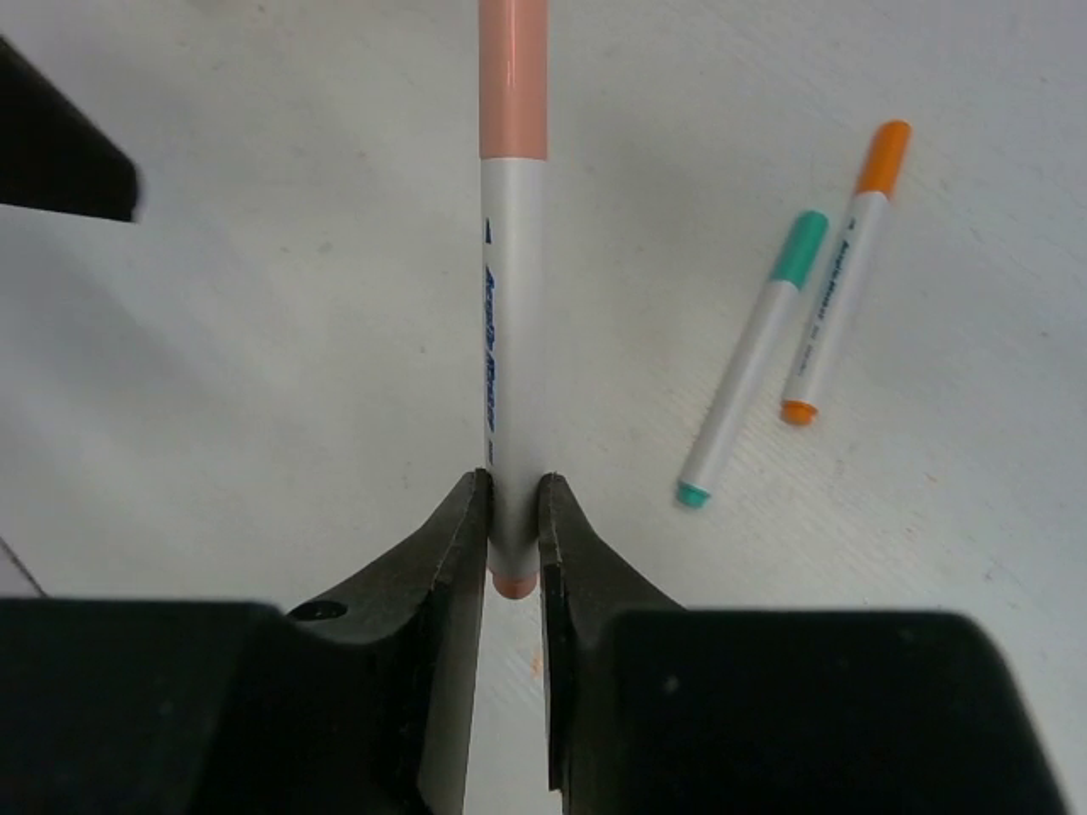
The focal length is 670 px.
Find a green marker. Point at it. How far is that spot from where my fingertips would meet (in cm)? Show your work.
Where the fingertips would meet: at (515, 492), depth ≈ 14.9 cm
Green marker: at (704, 467), depth ≈ 25.4 cm
Forward = object depth - fingertip depth = 25.4 - 14.9 = 10.5 cm
Right of the fingertips ≈ 6.7 cm
Down from the fingertips ≈ 0.3 cm
Distance = √(forward² + right² + down²) = √(10.5² + 6.7² + 0.3²) = 12.5 cm
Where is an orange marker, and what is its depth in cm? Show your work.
Location: (839, 297)
Opposite edges: (794, 423), (902, 121)
Span in pixels = √((902 - 794)² + (423 - 121)²) = 321 px
Real span ≈ 12.5 cm
Distance from the camera = focal length · real span / span in pixels = 670 · 12.5 / 321 = 26.1 cm
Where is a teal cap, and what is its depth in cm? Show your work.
Location: (809, 230)
Opposite edges: (787, 280), (816, 213)
Span in pixels = √((816 - 787)² + (280 - 213)²) = 73 px
Real span ≈ 2.8 cm
Distance from the camera = focal length · real span / span in pixels = 670 · 2.8 / 73 = 25.7 cm
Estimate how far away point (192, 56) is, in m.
0.320
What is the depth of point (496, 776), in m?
0.261
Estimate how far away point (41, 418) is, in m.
0.312
